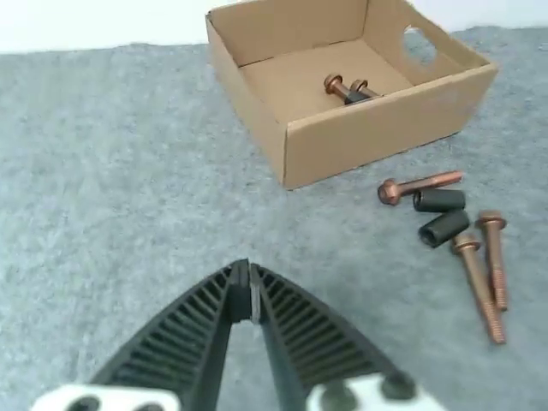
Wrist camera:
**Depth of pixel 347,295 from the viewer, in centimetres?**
about 26.4 centimetres

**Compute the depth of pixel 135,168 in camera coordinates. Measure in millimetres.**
about 331 millimetres

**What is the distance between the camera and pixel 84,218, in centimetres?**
about 29.8 centimetres

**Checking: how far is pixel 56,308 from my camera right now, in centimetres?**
about 25.5 centimetres

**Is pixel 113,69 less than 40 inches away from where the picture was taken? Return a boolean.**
true

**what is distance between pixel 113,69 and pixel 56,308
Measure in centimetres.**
about 27.1 centimetres

